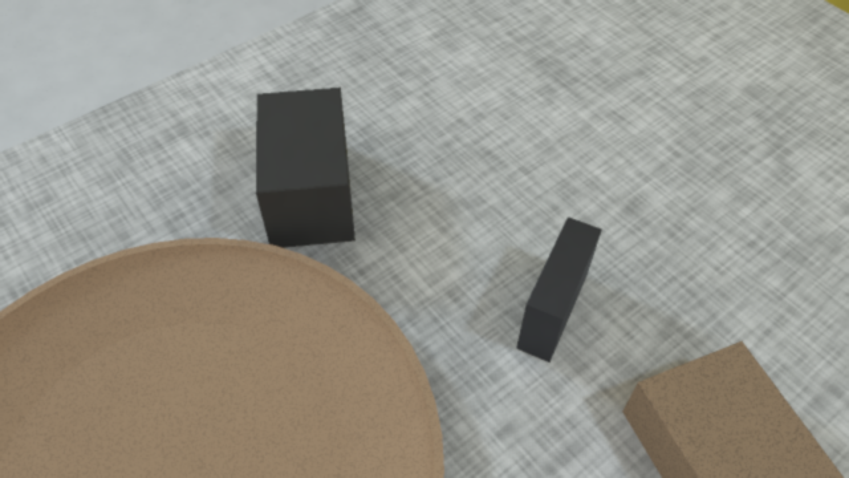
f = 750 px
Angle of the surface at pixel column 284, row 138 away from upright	90°
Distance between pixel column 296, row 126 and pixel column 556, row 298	18.5 cm
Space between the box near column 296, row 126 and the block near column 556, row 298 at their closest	11.7 cm
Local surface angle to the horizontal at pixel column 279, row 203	90°
